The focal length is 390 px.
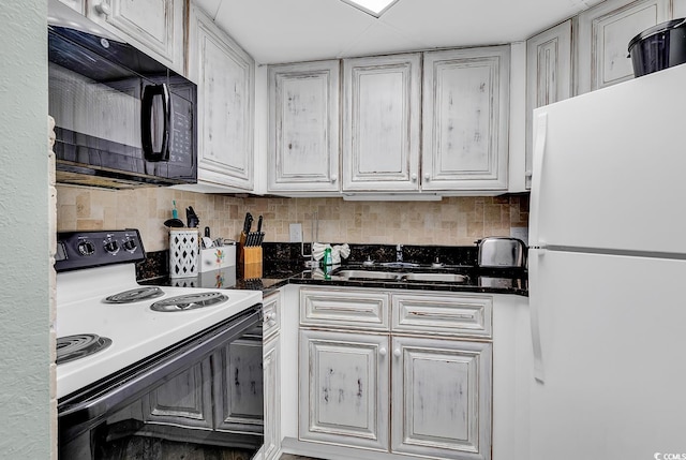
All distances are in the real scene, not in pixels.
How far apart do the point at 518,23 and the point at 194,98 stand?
1.53 meters

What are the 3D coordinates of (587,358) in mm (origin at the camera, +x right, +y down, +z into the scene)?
(794, 417, 1252)

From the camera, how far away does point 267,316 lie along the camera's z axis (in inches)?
68.9

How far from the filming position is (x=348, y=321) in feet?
6.30

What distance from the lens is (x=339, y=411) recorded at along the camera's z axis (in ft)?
6.35

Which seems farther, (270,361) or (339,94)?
(339,94)

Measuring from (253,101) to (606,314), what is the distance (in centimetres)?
193

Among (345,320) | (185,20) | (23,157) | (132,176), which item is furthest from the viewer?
(345,320)

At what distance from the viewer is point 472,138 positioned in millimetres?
2055

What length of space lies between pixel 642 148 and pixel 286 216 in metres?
1.97

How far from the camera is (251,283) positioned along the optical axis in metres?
1.77

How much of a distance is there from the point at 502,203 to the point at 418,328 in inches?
39.4

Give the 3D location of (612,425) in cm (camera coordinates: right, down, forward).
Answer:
(82, 60, 118)

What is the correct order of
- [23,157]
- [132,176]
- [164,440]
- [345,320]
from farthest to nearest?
1. [345,320]
2. [132,176]
3. [164,440]
4. [23,157]

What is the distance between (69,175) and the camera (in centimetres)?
116

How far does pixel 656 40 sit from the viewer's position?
1163 mm

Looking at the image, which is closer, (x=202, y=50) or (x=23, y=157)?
(x=23, y=157)

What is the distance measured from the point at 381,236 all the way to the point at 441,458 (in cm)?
125

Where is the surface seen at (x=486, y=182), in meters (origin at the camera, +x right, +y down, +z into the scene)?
(0.76, -0.25, 2.05)

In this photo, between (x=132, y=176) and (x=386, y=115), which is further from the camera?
(x=386, y=115)

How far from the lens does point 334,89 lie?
7.22 ft

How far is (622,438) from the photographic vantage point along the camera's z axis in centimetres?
115

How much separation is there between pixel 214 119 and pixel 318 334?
1.15m
